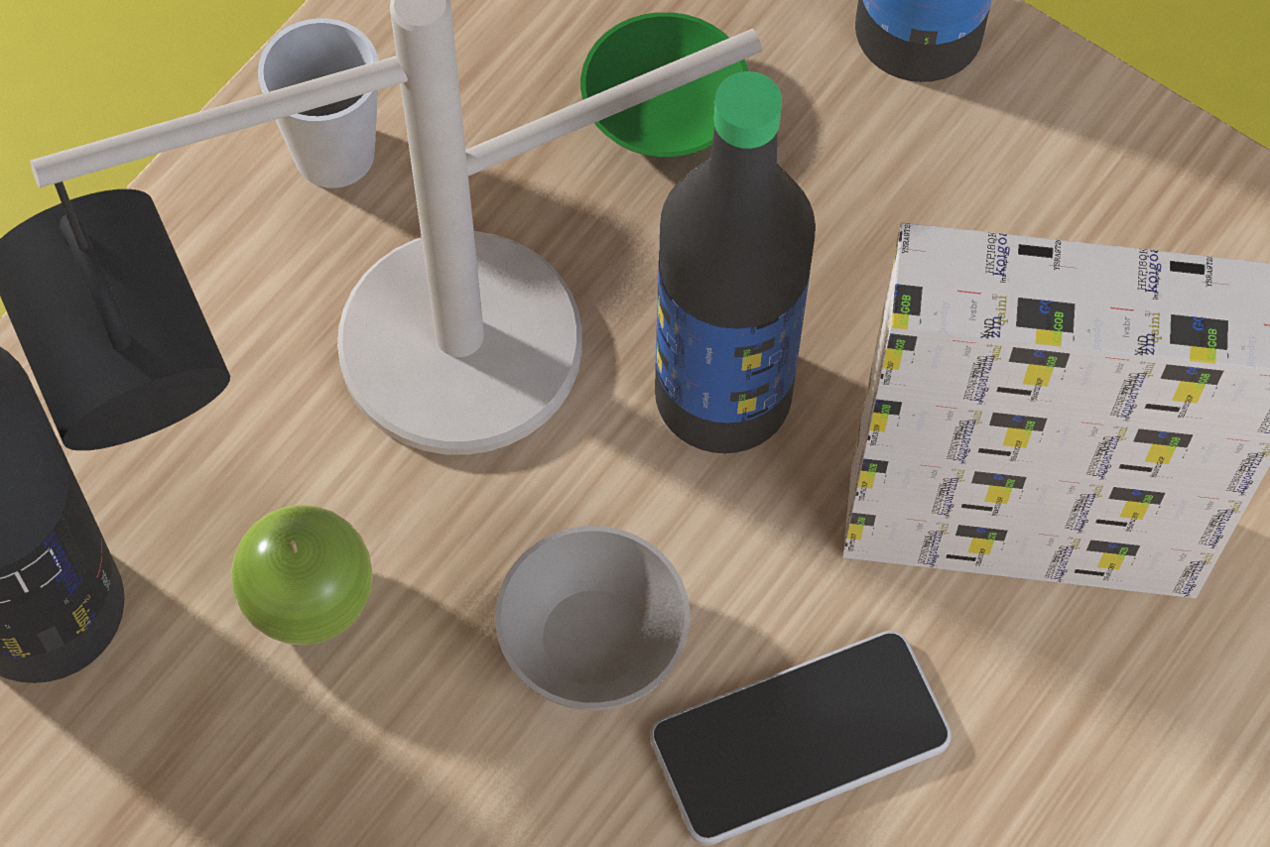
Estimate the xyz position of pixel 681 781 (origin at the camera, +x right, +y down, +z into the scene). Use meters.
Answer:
(0.024, 0.183, 1.342)

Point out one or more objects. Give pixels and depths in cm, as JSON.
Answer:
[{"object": "bowl", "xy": [592, 617], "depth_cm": 138.4}]

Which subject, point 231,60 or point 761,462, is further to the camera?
point 231,60

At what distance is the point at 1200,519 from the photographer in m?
1.302

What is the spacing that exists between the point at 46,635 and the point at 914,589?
17.81 inches

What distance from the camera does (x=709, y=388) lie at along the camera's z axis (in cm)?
135.8

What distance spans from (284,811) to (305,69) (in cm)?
41.7

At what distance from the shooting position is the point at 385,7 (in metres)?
1.550

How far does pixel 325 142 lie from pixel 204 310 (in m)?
0.118

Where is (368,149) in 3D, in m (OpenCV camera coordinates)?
(-0.150, -0.155, 1.478)

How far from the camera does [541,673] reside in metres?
1.363

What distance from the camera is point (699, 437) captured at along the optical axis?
1.417 meters

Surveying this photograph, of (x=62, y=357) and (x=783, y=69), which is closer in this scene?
(x=62, y=357)

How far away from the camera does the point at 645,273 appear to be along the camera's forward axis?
1.476m

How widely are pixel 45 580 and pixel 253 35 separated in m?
1.137

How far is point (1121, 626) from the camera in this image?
1.388m

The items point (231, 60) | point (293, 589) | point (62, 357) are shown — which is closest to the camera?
point (62, 357)

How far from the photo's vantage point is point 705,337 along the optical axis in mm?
1308
